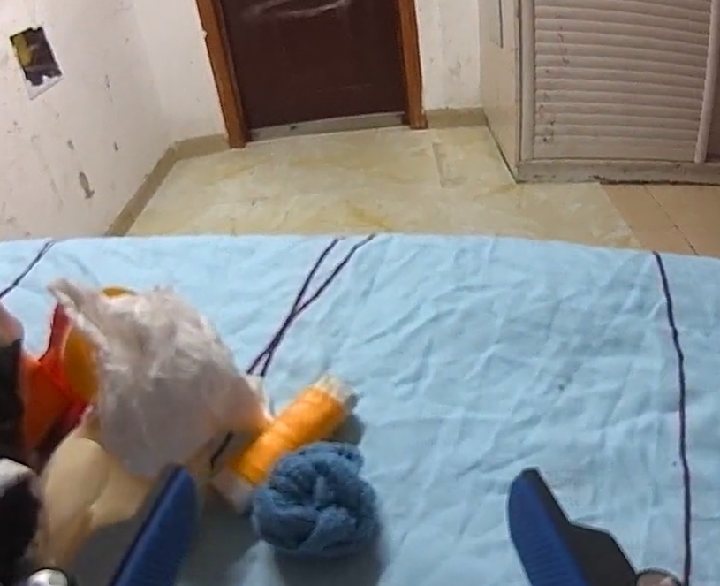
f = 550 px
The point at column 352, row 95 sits 2.359 meters from the camera.
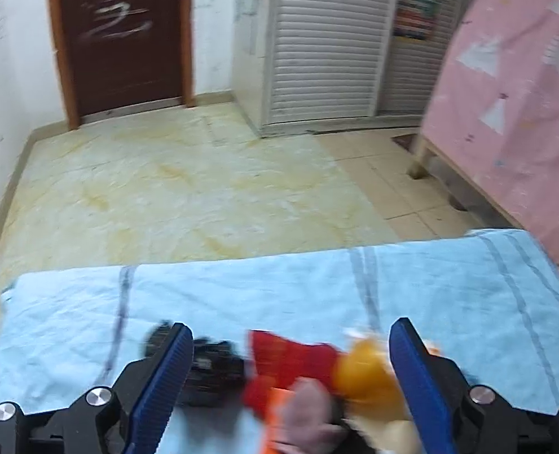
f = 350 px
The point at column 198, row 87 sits 2.234 meters from the camera.
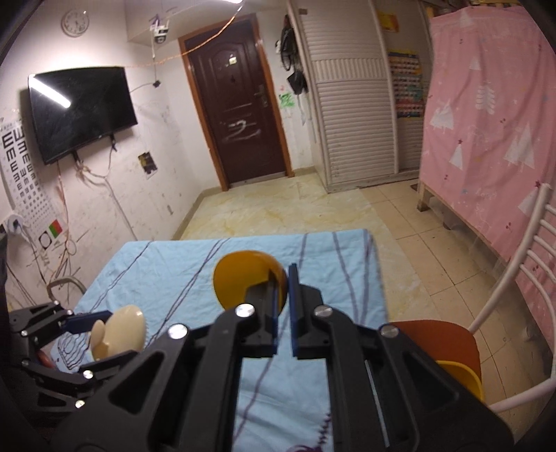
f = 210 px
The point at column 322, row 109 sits 1.593 meters from the camera.
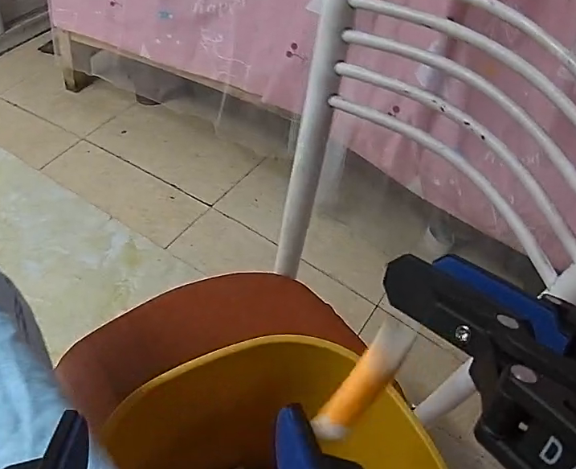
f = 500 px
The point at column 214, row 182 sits 1.375 meters from the camera.
